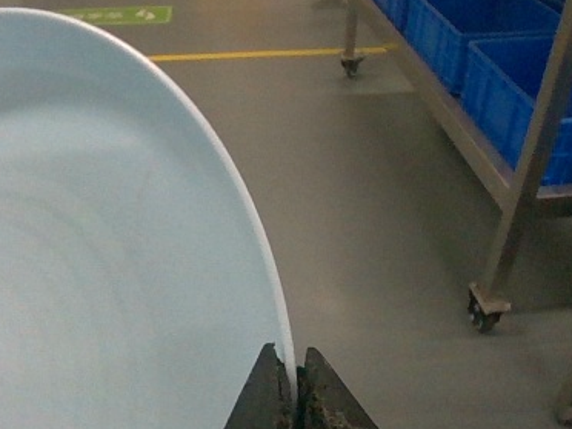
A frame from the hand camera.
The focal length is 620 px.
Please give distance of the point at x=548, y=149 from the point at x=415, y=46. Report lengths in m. Approximately 0.822m.
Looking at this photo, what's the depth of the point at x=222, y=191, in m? Looks like 0.117m.
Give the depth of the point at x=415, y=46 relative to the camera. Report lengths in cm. About 194.0cm.
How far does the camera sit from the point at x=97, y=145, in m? 0.136m.
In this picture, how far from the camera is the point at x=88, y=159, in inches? I'd say 5.4in.
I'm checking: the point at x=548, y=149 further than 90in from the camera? No
